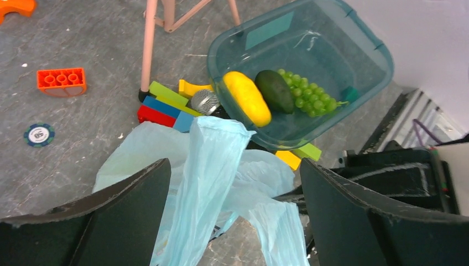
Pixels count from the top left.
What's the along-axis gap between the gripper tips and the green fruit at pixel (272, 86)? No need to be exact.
About 28 centimeters.
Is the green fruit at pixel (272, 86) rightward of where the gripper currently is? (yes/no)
Yes.
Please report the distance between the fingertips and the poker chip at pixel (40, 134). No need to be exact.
About 39 centimeters.
